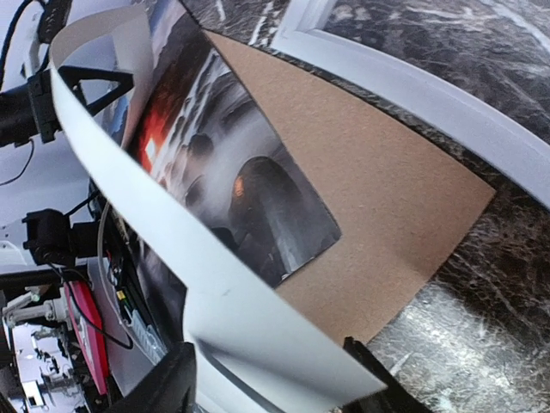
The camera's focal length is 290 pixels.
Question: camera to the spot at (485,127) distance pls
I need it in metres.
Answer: Approximately 0.090 m

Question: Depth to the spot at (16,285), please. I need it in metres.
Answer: Approximately 0.556 m

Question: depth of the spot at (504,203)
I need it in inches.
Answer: Approximately 3.8 in

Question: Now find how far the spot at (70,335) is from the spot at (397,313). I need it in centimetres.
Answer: Approximately 376.8 cm

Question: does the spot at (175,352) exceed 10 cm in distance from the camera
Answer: No

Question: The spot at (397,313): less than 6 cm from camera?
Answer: No

